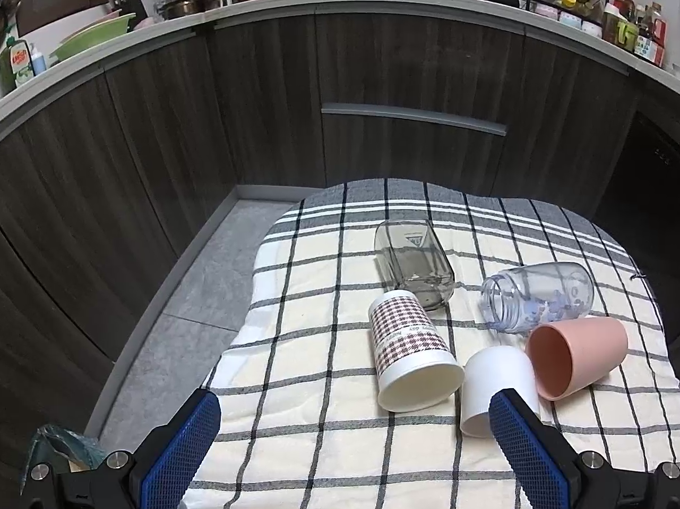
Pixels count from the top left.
Prompt: Which image half, left or right, should the arm drop a lid in so it is on the other side from the pink cup @ (571,354)?
Response: left

Prompt: Measuring sideways from the pink cup @ (571,354), which edge of the frame, left or right, could a ruler reach only in the longest distance?
Response: left

